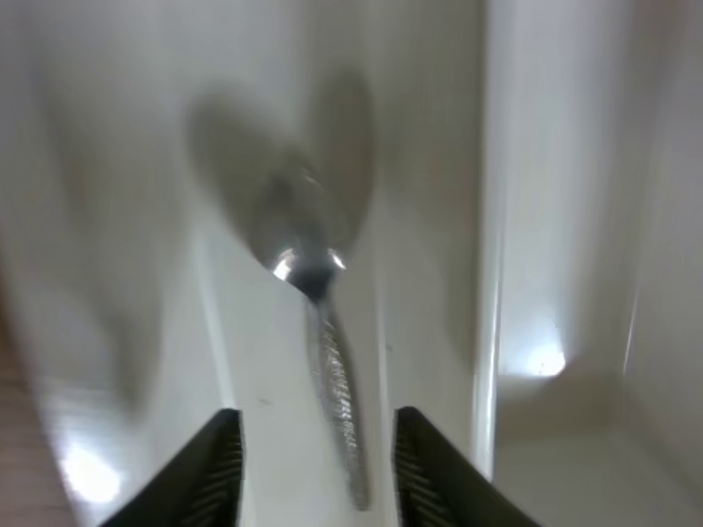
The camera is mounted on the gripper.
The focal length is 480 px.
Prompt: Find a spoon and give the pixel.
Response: <318, 315>

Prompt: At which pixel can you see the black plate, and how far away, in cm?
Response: No black plate in this image

